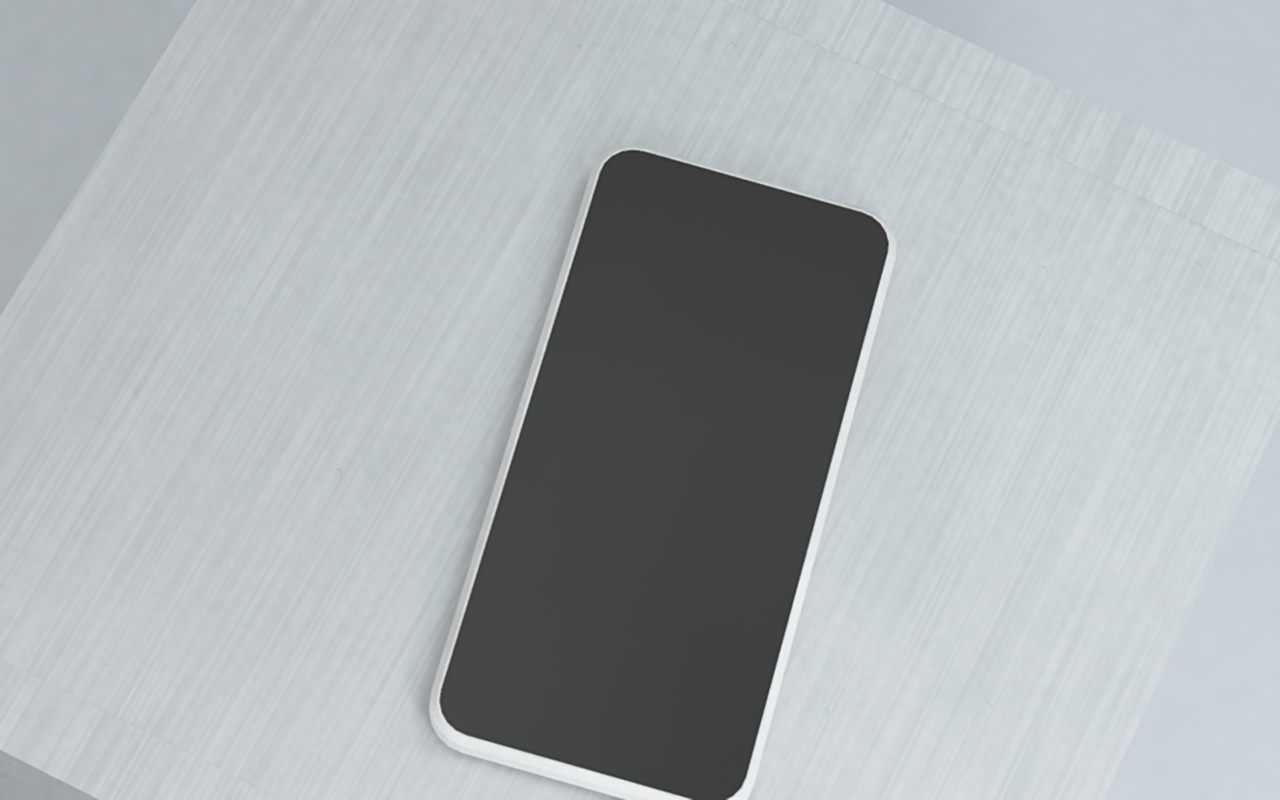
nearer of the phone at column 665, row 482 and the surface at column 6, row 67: The phone at column 665, row 482.
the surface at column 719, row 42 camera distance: 0.884 meters.
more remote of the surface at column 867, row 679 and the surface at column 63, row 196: The surface at column 63, row 196.
